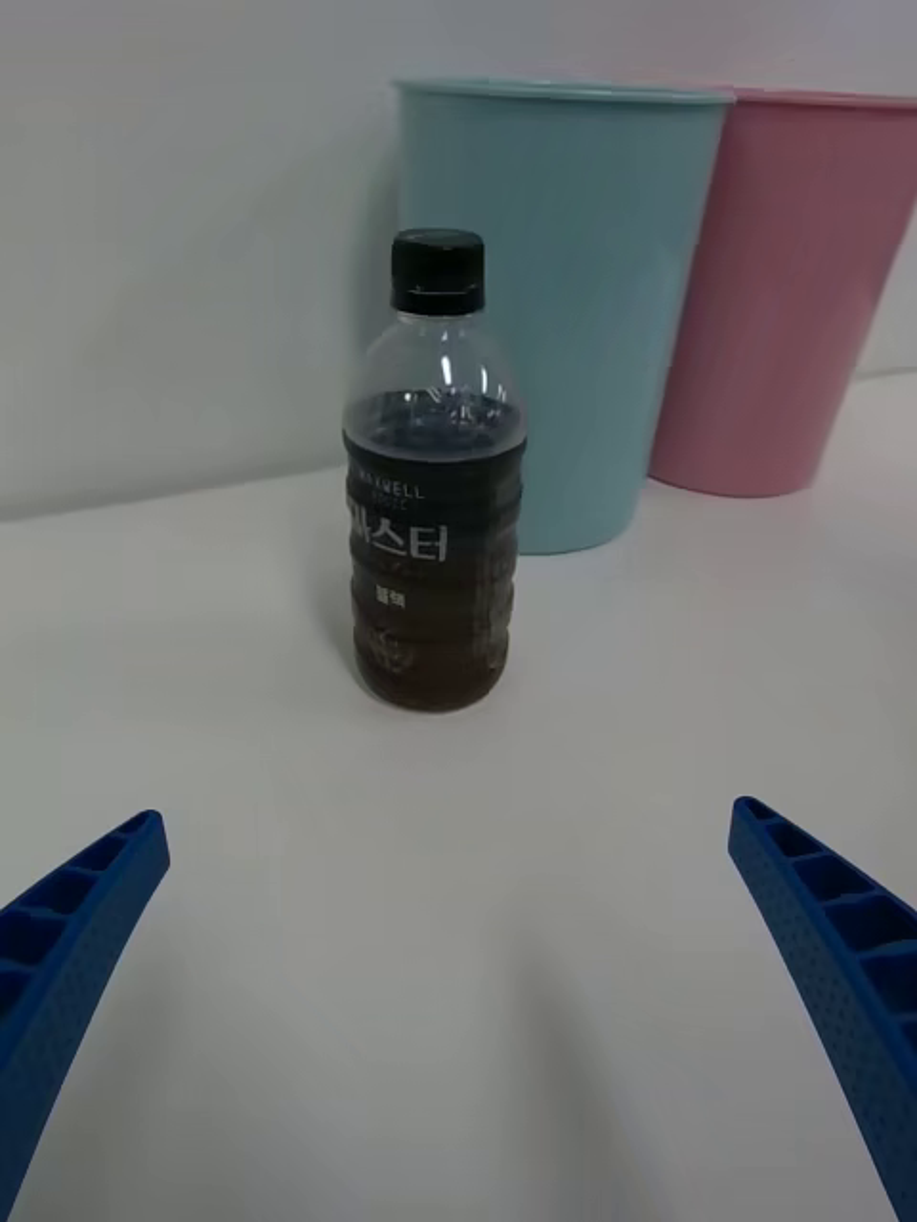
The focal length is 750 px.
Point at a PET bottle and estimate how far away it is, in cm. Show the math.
Position in the image: (428, 501)
Endpoints: (434, 230), (434, 711)
Apparent size = 711 - 230 = 481 px
Physical size ≈ 18.4 cm
Depth = focal length × physical size / apparent size = 750 × 18.4 / 481 = 28.7 cm
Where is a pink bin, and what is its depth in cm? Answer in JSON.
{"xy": [791, 287], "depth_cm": 43.3}
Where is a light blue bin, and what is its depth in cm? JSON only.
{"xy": [551, 294], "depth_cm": 35.4}
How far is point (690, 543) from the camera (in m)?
0.459
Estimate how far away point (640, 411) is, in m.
0.409
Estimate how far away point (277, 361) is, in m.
0.473
